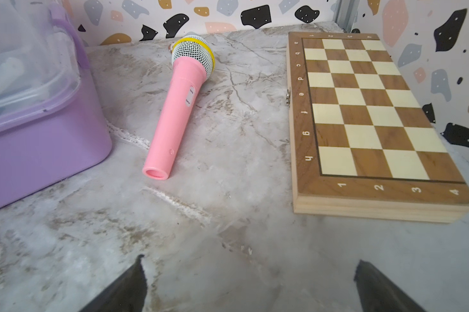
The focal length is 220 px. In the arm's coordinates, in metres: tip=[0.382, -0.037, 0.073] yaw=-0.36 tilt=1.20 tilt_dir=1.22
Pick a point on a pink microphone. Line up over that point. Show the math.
Pink microphone: pixel (179, 104)
Going straight down, the gripper lands at: (254, 301)
Error right in the image ≈ -0.076 m
Error up in the image ≈ 0.153 m
Image right, in the arm's axes = (cos(yaw), sin(yaw)) = (cos(-0.36), sin(-0.36)) = (0.936, -0.352)
Image up, in the arm's axes = (-sin(yaw), cos(yaw)) = (0.352, 0.936)
Move = error right * image right + error up * image up = -0.076 * (0.936, -0.352) + 0.153 * (0.352, 0.936) = (-0.017, 0.170) m
New position = tip + move = (0.382, -0.037) + (-0.017, 0.170) = (0.365, 0.133) m
Distance to move = sqrt((-0.017)^2 + 0.170^2) = 0.171 m
Already lined up (within 0.02 m)? 0.171 >= 0.02, so no
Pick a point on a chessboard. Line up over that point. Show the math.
Chessboard: pixel (371, 112)
Going straight down, the gripper lands at: (254, 301)
Error right in the image ≈ 0.110 m
Error up in the image ≈ 0.136 m
Image right, in the arm's axes = (cos(yaw), sin(yaw)) = (cos(-0.36), sin(-0.36)) = (0.936, -0.352)
Image up, in the arm's axes = (-sin(yaw), cos(yaw)) = (0.352, 0.936)
Move = error right * image right + error up * image up = 0.110 * (0.936, -0.352) + 0.136 * (0.352, 0.936) = (0.151, 0.089) m
New position = tip + move = (0.382, -0.037) + (0.151, 0.089) = (0.533, 0.052) m
Distance to move = sqrt(0.151^2 + 0.089^2) = 0.175 m
Already lined up (within 0.02 m)? 0.175 >= 0.02, so no
